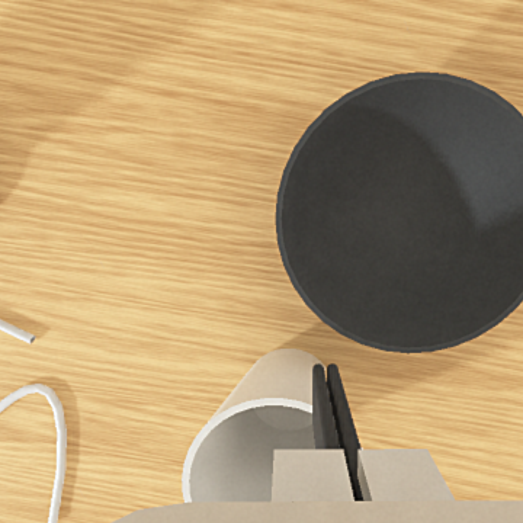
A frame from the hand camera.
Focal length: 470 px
Relative to the jaws and in their own frame, the bowl at [416, 212] is 6.0 cm to the right, 5.7 cm up and 11.6 cm forward.
In gripper coordinates, the offset from the fingertips to pixel [151, 490] is 10.1 cm to the left, 12.2 cm down and 12.7 cm forward.
Relative to where the gripper currently aims, pixel [512, 58] lies 10.8 cm to the right and 13.9 cm up.
Counting only the direction the gripper points, pixel [116, 376] is ahead of the jaw tips by 12.9 cm.
Pixel [116, 376] is positioned to the gripper's left.
